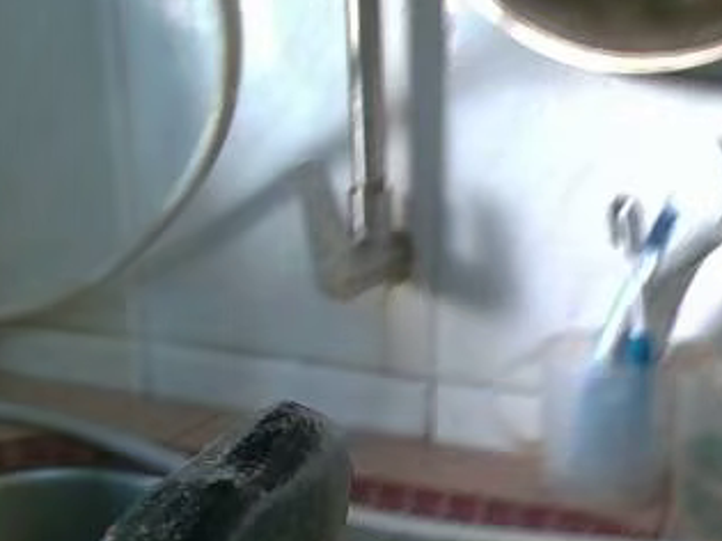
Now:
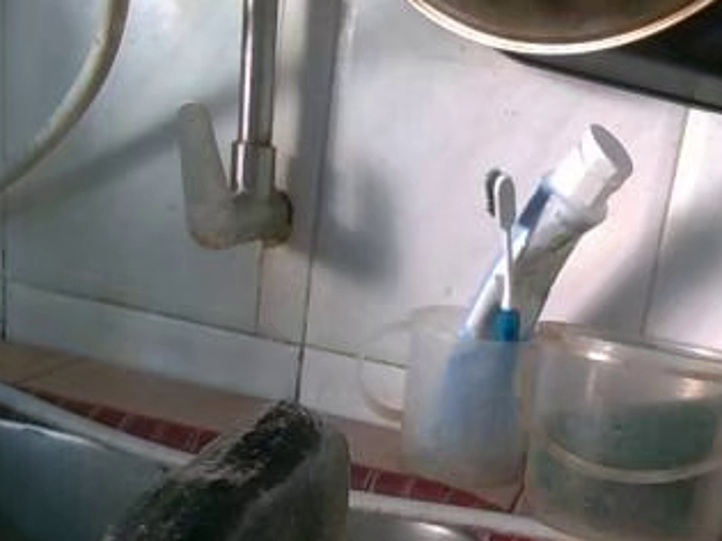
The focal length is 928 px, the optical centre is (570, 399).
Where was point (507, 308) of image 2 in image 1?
[640, 332]
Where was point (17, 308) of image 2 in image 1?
[160, 367]
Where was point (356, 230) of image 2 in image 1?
[475, 262]
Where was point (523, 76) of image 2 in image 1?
[635, 93]
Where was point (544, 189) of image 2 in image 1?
[671, 208]
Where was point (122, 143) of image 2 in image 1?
[244, 200]
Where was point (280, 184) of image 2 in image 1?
[397, 224]
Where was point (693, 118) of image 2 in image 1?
out of view
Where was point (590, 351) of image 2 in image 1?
out of view
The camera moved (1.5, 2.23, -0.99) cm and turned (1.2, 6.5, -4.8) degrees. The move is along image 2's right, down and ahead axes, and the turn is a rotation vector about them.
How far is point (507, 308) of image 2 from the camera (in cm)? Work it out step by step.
Match in image 1: (640, 332)
Lens distortion: small
Corrected for the turn = (640, 332) rotated by (-1.2, -6.5, 4.8) degrees = (539, 353)
Disparity in y = 353 - 308 = 45 px
Pixels from centre = 353 - 399 = -46 px
Depth = (focal length × move down - pixels from centre × move ahead) / disparity = (928 × 2.23 - (-46) × (-0.99)) / 45 = (2069.44 - 45.54) / 45 = 2023.9 / 45 = 45.0 cm
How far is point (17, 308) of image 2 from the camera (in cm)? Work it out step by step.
Match in image 1: (160, 367)
Lens distortion: small
Corrected for the turn = (160, 367) rotated by (-1.2, -6.5, 4.8) degrees = (31, 344)
Disparity in y = 344 - 308 = 36 px
Pixels from centre = 344 - 399 = -55 px
Depth = (focal length × move down - pixels from centre × move ahead) / disparity = (928 × 2.23 - (-55) × (-0.99)) / 36 = (2069.44 - 54.45) / 36 = 2014.99 / 36 = 56.0 cm
